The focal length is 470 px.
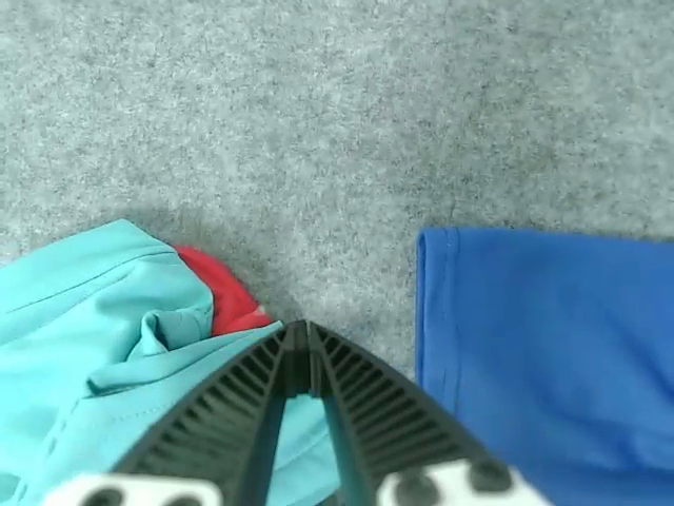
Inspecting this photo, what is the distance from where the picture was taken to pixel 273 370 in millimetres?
109

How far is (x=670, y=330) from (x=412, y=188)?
0.152m

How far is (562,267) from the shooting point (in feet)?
0.822

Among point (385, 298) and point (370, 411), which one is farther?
point (385, 298)

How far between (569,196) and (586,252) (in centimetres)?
3.1

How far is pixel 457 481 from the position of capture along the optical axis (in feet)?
0.243

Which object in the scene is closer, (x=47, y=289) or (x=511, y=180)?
(x=47, y=289)

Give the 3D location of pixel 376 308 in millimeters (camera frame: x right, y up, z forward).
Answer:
(22, -30, 257)

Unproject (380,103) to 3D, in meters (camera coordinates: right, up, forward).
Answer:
(0.025, 0.082, 0.261)

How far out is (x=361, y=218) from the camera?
26.0 cm

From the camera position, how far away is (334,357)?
115mm

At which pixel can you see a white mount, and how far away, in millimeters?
(421, 487), 73 millimeters

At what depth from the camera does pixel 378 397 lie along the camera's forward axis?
0.099 m

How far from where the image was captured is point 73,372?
17.8 centimetres

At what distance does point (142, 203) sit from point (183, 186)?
0.082 ft

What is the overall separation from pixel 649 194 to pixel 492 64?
0.108 metres

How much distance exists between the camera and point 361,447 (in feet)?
0.282

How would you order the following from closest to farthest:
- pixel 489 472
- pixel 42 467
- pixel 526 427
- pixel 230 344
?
1. pixel 489 472
2. pixel 42 467
3. pixel 230 344
4. pixel 526 427
